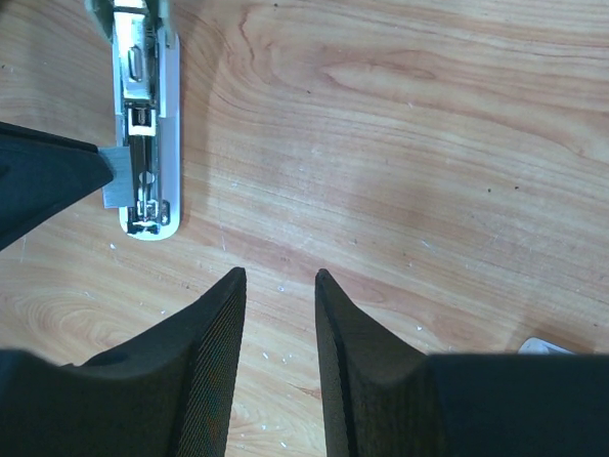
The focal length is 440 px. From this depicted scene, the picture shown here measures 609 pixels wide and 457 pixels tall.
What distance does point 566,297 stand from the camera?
0.182 meters

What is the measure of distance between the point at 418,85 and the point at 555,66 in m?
0.050

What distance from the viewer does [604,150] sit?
6.53 inches

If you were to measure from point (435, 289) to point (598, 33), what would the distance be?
4.56 inches

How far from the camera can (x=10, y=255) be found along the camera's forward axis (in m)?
0.279

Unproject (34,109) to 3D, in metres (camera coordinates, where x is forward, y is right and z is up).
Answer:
(0.245, -0.154, 0.068)

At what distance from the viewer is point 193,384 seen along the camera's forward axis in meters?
0.075

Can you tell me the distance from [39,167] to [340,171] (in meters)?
0.121

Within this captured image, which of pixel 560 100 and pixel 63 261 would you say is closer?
pixel 560 100

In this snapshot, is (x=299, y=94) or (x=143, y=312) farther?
(x=143, y=312)

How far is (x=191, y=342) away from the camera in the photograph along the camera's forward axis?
8.4 cm

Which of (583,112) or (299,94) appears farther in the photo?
(299,94)

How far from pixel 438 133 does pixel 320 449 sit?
0.175 m

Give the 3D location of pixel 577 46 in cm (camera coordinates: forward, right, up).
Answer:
(16.0, 10.0, 6.7)

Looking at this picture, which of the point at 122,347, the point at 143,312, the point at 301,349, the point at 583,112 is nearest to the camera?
the point at 122,347

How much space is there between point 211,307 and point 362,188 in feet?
0.363

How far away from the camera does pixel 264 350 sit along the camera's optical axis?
0.235 meters

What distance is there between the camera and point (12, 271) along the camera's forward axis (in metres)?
0.282

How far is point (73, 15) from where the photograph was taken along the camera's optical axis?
8.76 inches

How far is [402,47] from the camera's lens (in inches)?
7.03

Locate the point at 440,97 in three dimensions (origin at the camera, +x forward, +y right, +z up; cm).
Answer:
(17.9, 5.5, 5.3)

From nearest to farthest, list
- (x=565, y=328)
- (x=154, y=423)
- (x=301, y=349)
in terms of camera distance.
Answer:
(x=154, y=423), (x=565, y=328), (x=301, y=349)

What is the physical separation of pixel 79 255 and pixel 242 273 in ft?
0.541
